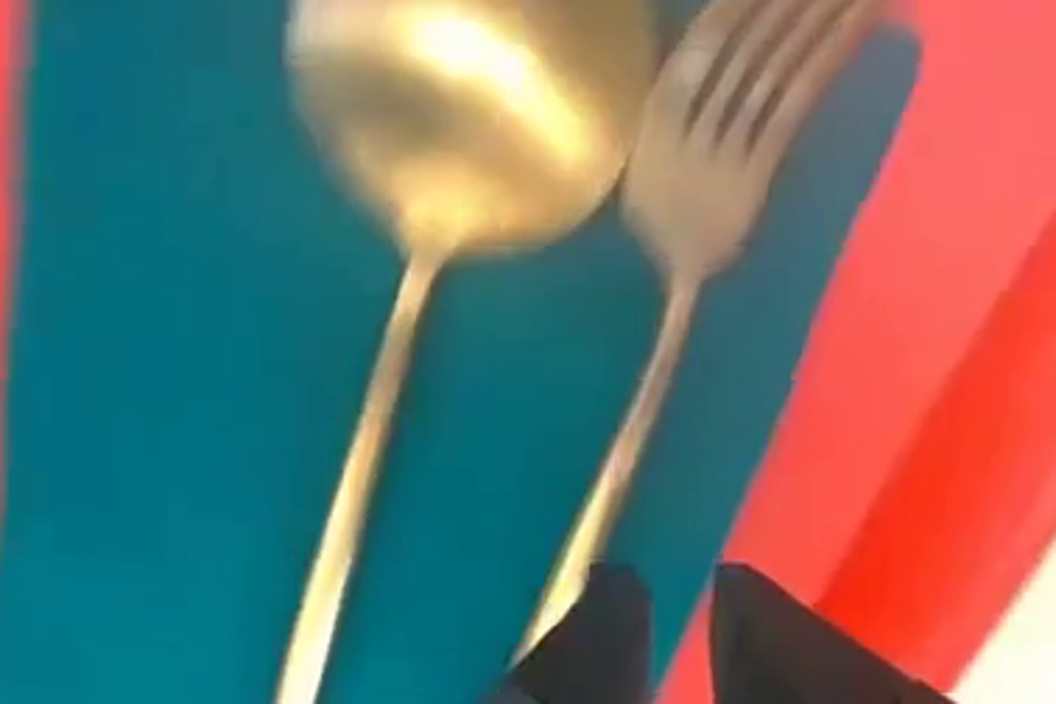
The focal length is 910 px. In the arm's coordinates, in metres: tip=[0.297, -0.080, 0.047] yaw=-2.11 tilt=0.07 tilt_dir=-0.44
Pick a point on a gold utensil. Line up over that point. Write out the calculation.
Gold utensil: pixel (761, 57)
Where the gripper would land: (649, 485)
Offset right in the image ≈ 0.016 m
Offset up in the image ≈ 0.073 m
Image right, in the arm's axes = (cos(yaw), sin(yaw)) = (cos(-2.11), sin(-2.11)) = (-0.513, -0.858)
Image up, in the arm's axes = (-sin(yaw), cos(yaw)) = (0.858, -0.513)
Move = offset right × image right + offset up × image up = 0.016 × (-0.513, -0.858) + 0.073 × (0.858, -0.513) = (0.054, -0.051) m
Target = tip + move = (0.297, -0.080) + (0.054, -0.051) = (0.351, -0.131) m
Distance to move = √(0.054² + (-0.051)²) = 0.074 m
Lined up before the move (within 0.02 m)? 0.074 ≥ 0.02, so no
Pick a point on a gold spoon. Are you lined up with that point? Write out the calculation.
Gold spoon: pixel (467, 76)
Where the gripper would land: (649, 485)
Offset right in the image ≈ -0.029 m
Offset up in the image ≈ 0.069 m
Image right, in the arm's axes = (cos(yaw), sin(yaw)) = (cos(-2.11), sin(-2.11)) = (-0.513, -0.858)
Image up, in the arm's axes = (-sin(yaw), cos(yaw)) = (0.858, -0.513)
Move = offset right × image right + offset up × image up = -0.029 × (-0.513, -0.858) + 0.069 × (0.858, -0.513) = (0.074, -0.011) m
Target = tip + move = (0.297, -0.080) + (0.074, -0.011) = (0.371, -0.091) m
Distance to move = √(0.074² + (-0.011)²) = 0.075 m
Lined up (within 0.02 m)? 0.075 ≥ 0.02, so no
